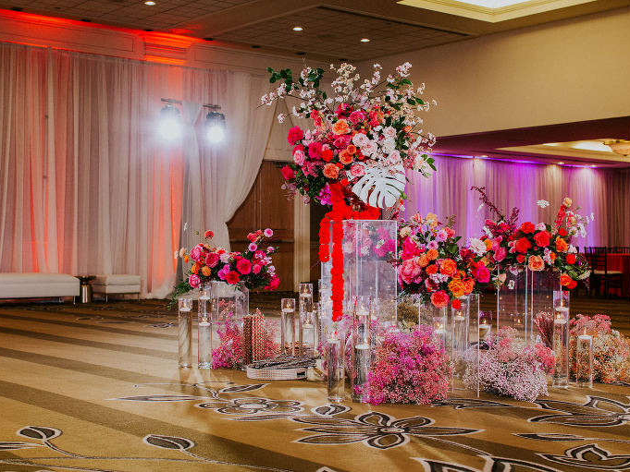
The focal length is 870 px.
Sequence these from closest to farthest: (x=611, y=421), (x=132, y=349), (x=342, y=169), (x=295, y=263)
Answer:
(x=611, y=421), (x=342, y=169), (x=132, y=349), (x=295, y=263)

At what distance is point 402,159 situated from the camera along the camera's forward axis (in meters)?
5.68

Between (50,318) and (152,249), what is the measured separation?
416cm

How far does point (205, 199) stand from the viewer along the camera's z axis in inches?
582

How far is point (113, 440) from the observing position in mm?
3805

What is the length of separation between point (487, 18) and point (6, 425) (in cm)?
1056

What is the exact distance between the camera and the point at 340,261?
5472 millimetres

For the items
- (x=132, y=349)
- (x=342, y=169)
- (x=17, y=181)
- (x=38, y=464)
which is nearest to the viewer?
(x=38, y=464)

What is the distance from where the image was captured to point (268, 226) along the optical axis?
15.7 metres

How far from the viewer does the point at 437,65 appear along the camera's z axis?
48.7 ft

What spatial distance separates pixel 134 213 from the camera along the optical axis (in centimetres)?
1390

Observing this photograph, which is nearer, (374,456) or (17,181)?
(374,456)

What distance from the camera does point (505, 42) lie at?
546 inches

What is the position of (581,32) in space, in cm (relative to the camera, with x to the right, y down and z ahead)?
(391, -299, 1289)

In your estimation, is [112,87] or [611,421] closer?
[611,421]

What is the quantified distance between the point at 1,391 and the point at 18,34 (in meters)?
8.86

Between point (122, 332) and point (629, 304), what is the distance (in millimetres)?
8589

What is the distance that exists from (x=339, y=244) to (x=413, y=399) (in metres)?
1.23

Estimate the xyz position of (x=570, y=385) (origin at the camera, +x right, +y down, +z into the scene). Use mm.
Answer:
(1592, 935, 5470)

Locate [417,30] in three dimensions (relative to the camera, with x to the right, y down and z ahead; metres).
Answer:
(1.56, -3.14, 13.33)

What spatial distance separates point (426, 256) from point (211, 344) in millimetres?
1717

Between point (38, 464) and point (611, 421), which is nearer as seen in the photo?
point (38, 464)

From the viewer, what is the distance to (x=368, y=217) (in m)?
5.83
